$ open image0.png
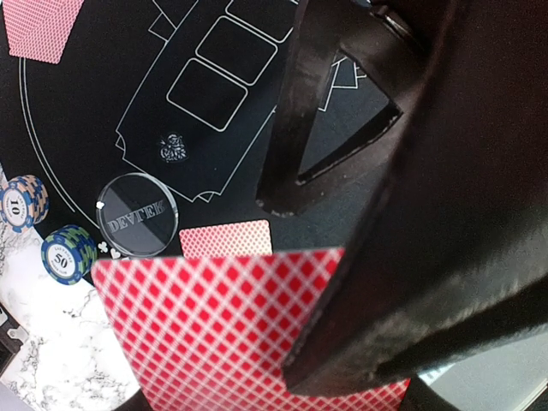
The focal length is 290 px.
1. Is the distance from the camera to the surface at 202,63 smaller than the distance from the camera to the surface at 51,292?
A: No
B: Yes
B
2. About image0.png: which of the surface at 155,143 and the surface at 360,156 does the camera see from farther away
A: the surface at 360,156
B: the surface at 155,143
B
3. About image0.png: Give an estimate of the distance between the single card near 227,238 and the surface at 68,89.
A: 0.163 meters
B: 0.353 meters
A
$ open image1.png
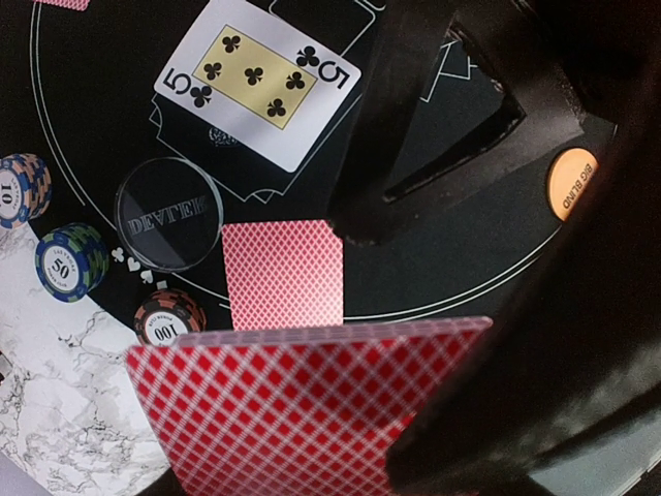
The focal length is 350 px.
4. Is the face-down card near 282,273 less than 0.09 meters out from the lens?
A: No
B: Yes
A
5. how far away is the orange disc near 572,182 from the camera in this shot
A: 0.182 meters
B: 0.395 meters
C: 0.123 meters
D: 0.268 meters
A
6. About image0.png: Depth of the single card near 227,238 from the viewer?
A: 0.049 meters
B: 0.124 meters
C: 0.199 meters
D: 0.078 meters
C
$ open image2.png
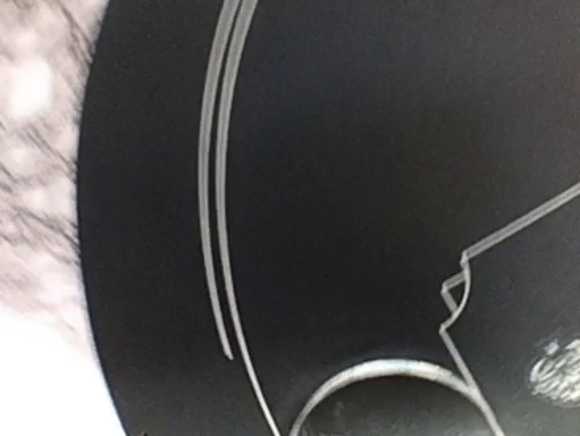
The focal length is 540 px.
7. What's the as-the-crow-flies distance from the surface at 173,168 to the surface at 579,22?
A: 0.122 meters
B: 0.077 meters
A
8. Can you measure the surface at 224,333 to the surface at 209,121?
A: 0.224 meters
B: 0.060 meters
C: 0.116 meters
B
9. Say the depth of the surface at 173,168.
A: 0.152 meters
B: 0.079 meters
A
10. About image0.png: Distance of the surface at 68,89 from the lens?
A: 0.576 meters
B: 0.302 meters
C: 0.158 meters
C
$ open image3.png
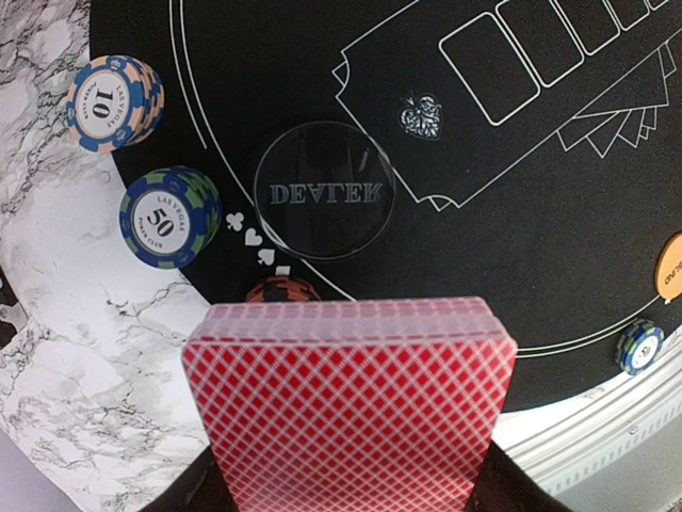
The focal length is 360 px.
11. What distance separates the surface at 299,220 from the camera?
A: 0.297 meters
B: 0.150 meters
B
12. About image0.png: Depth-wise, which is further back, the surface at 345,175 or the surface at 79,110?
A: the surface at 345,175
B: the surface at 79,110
B
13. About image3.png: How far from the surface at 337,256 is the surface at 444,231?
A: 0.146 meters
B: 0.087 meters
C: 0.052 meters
C
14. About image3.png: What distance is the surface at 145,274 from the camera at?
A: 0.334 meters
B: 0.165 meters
B
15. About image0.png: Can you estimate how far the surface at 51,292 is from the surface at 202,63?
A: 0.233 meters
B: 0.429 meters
A
